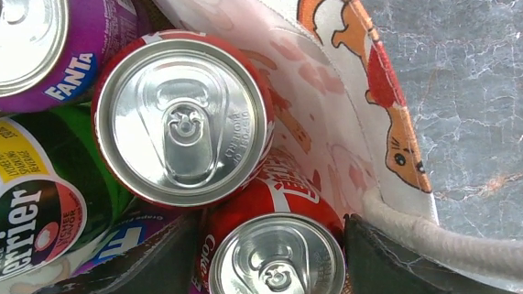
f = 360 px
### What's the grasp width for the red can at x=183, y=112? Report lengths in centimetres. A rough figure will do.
Just about 6 cm.

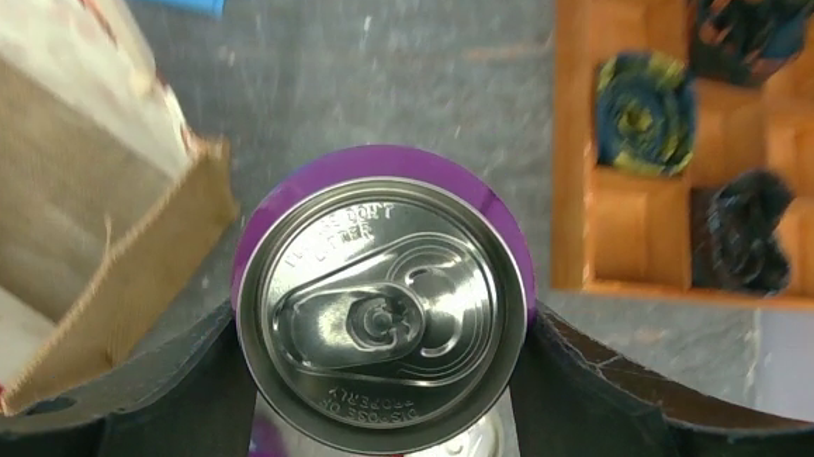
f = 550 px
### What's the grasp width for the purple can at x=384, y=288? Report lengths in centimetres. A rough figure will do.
Just about 6 cm.

